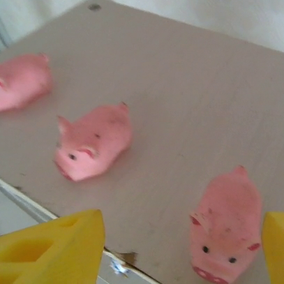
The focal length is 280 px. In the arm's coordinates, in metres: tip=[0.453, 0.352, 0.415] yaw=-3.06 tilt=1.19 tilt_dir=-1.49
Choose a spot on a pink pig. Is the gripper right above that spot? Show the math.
Pink pig: pixel (227, 225)
Going straight down, the gripper lands at: (181, 265)
Offset right in the picture ~ 0.019 m
Offset up in the picture ~ 0.009 m
Picture right, in the arm's axes = (cos(yaw), sin(yaw)) = (cos(-3.06), sin(-3.06)) = (-0.997, -0.082)
Picture up, in the arm's axes = (-sin(yaw), cos(yaw)) = (0.082, -0.997)
Move = offset right * picture right + offset up * picture up = 0.019 * (-0.997, -0.082) + 0.009 * (0.082, -0.997) = (-0.018, -0.011) m
Goal = tip + move = (0.453, 0.352) + (-0.018, -0.011) = (0.435, 0.341) m
Length of the move = sqrt((-0.018)**2 + (-0.011)**2) = 0.021 m
Lined up (within 0.02 m)? 0.021 >= 0.02, so no
